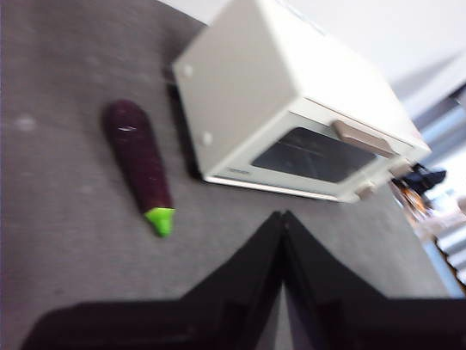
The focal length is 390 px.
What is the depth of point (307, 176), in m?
0.578
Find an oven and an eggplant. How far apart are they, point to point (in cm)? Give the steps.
Oven: pixel (258, 83), depth ≈ 44.5 cm
Eggplant: pixel (138, 157), depth ≈ 42.2 cm
Offset in the image plane ≈ 15.2 cm
Depth offset = 44.5 − 42.2 = 2.3 cm
Distance = √(offset in the image plane² + depth offset²) = √(15.2² + 2.3²) = 15.4 cm
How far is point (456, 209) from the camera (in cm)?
178.5
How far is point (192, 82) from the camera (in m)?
0.531
